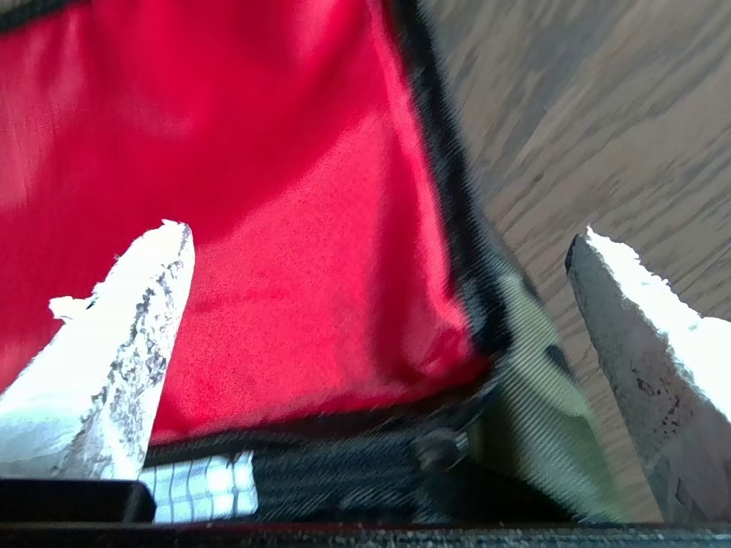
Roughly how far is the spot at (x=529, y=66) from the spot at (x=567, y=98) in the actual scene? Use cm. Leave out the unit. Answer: 2.3
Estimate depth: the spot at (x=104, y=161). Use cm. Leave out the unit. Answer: 20.5
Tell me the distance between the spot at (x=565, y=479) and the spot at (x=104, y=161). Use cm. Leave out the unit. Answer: 20.8
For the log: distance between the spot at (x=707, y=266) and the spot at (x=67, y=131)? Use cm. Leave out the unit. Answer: 32.5
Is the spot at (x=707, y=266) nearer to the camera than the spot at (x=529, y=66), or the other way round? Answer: spot at (x=529, y=66)
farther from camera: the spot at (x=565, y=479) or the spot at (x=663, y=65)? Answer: spot at (x=663, y=65)
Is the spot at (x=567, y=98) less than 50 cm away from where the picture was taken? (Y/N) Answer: Y.
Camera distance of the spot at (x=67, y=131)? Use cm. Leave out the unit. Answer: 20.9
